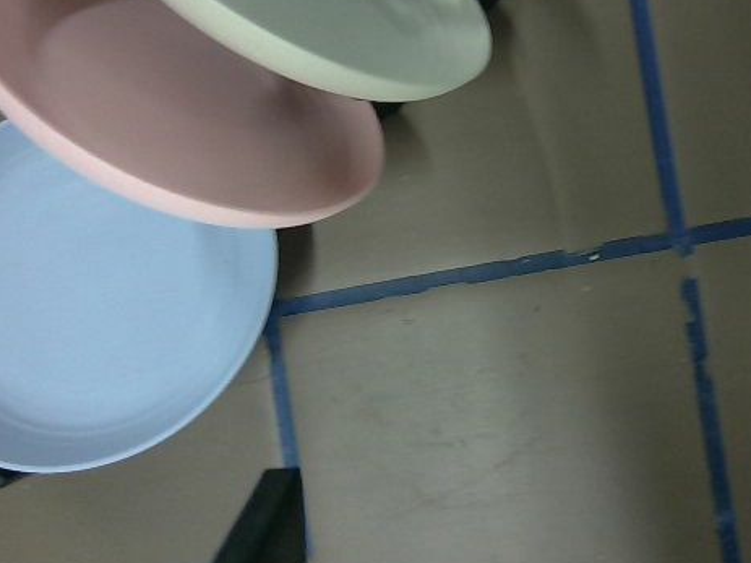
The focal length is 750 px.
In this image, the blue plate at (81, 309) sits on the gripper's left.
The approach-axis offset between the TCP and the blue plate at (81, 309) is 27.3 cm.
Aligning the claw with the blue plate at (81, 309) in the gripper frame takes 23.6 cm left and 2.7 cm down.
